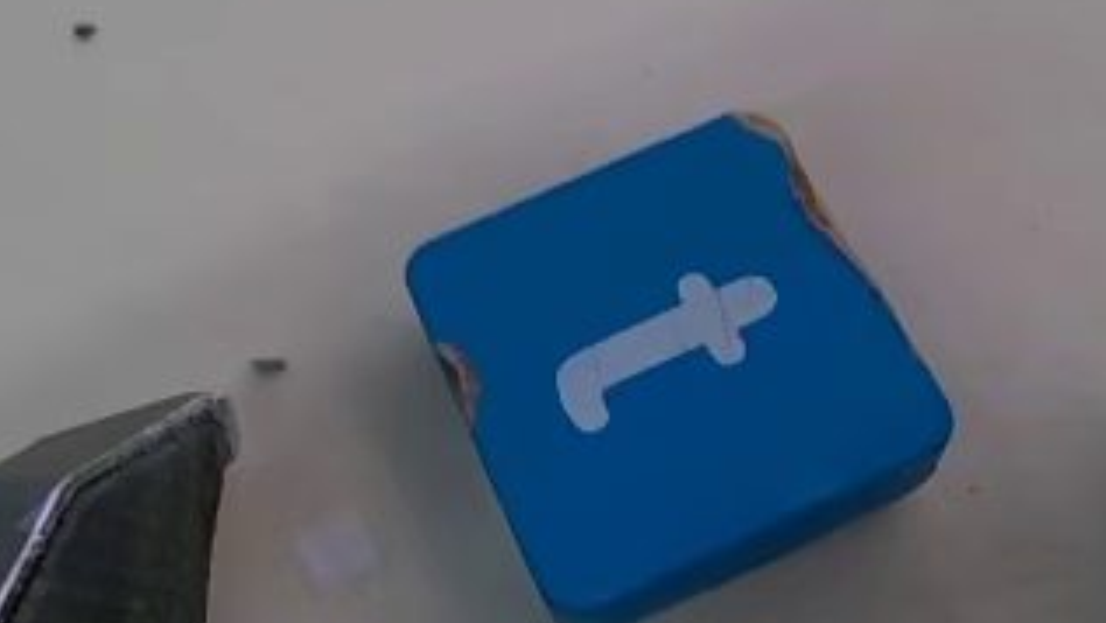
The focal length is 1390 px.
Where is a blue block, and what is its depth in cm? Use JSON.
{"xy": [691, 386], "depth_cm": 9.8}
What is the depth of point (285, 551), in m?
0.107
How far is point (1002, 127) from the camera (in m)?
0.120
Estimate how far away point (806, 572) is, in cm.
10.4
